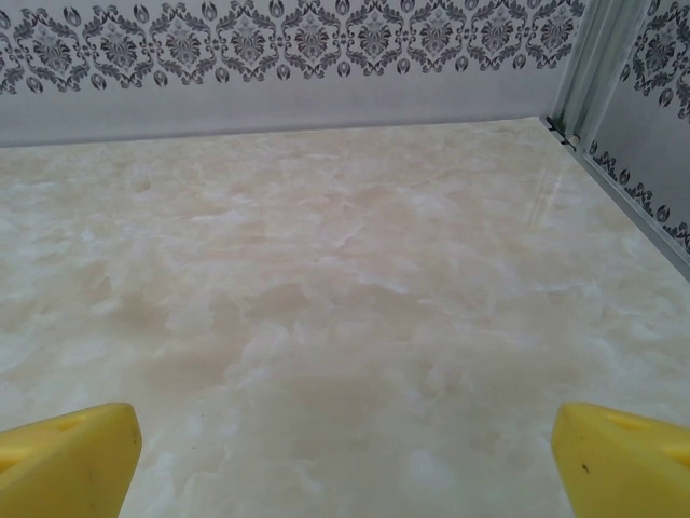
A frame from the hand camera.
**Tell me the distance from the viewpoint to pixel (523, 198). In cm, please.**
35.8cm

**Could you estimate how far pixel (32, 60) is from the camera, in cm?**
41.5cm

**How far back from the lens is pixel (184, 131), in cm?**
46.9cm

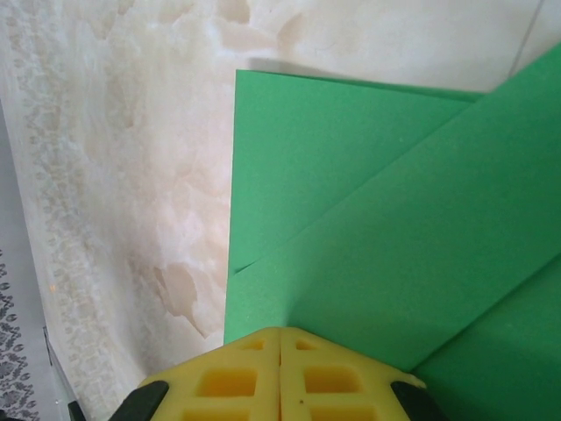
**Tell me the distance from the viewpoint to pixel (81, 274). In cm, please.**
28.4cm

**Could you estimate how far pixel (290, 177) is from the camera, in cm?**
7.9cm

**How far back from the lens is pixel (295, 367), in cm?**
6.8cm

